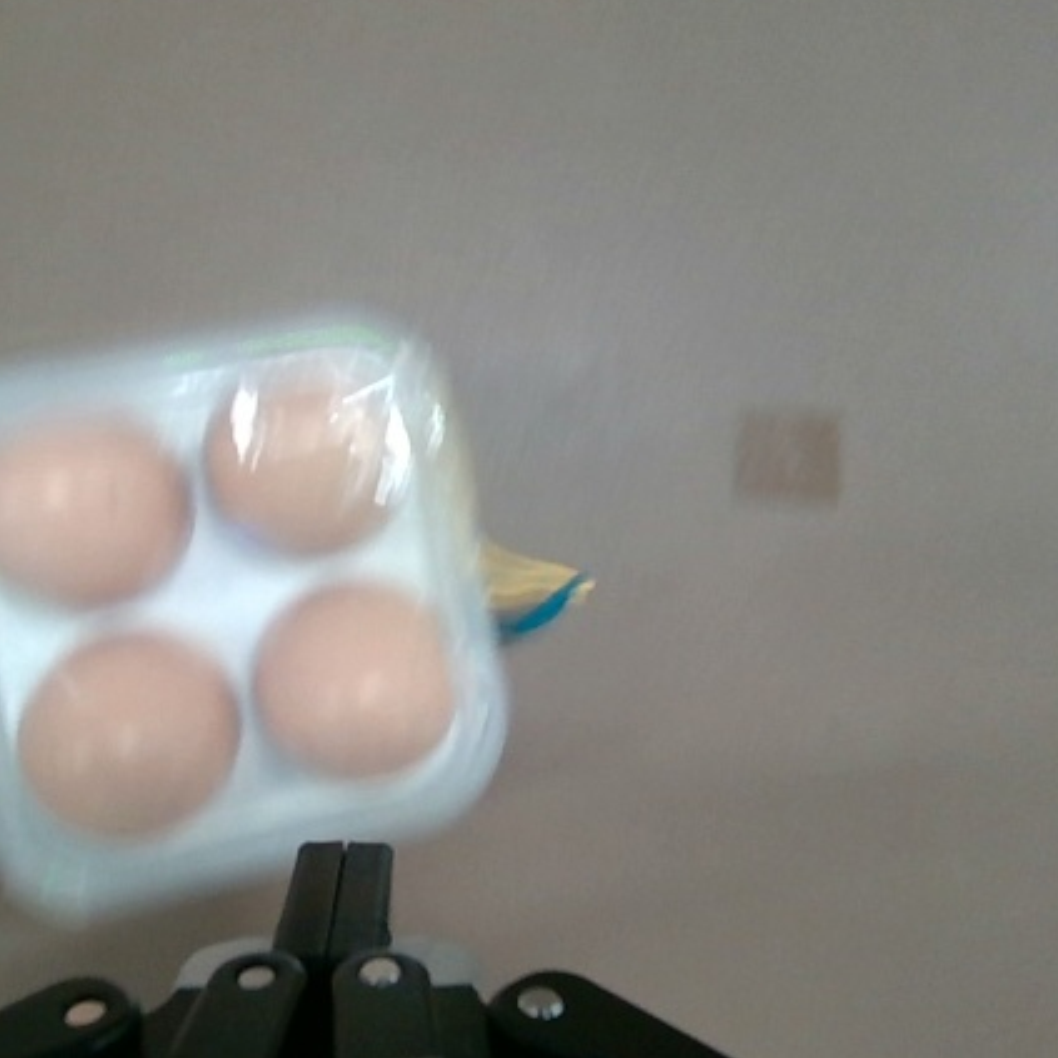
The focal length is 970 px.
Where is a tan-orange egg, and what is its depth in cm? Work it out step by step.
Location: (78, 503)
Edges: (53, 423), (107, 597)
Size in the image = √((107 − 53)² + (597 − 423)²) = 182 px
Physical size ≈ 3.4 cm
Depth = focal length × physical size / size in the image = 970 × 3.4 / 182 = 18.1 cm
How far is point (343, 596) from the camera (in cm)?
19.2
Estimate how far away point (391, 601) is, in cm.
19.2
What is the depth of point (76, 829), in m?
0.180
